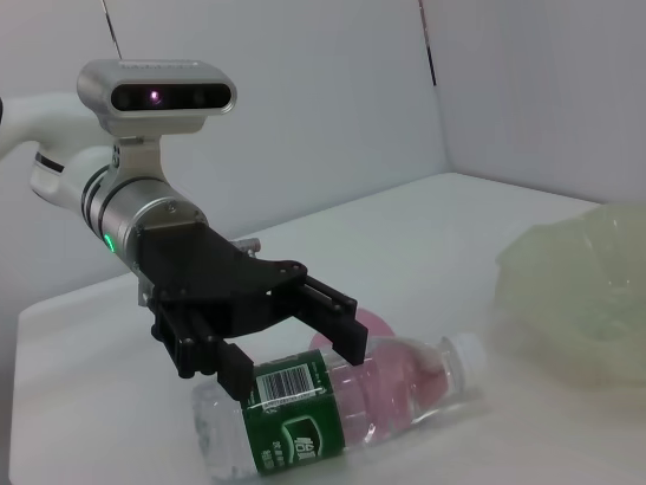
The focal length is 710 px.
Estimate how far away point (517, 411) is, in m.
0.43
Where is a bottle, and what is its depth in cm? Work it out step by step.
Pixel: (317, 407)
Edge pixels: (198, 437), (484, 358)
Apparent size = sqrt((484 - 198)^2 + (437 - 358)^2) = 297 px
Actual size ≈ 17.2 cm
Distance = focal length * actual size / apparent size = 710 * 17.2 / 297 = 41.1 cm
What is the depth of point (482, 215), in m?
0.80
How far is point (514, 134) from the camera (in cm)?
85.7
